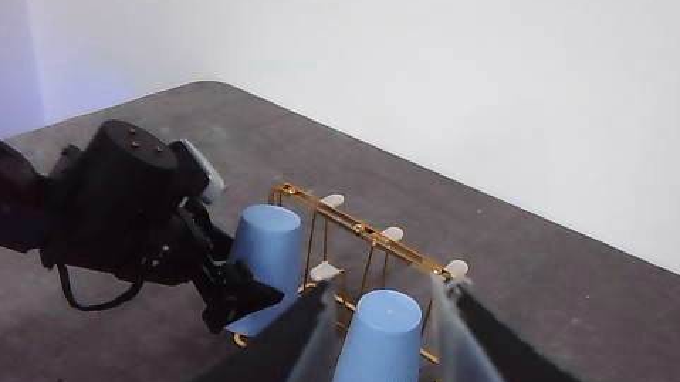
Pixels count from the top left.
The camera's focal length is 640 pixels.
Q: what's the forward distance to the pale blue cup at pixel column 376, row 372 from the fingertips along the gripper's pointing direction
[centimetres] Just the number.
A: 33.1
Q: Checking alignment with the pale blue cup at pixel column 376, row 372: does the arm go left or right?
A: left
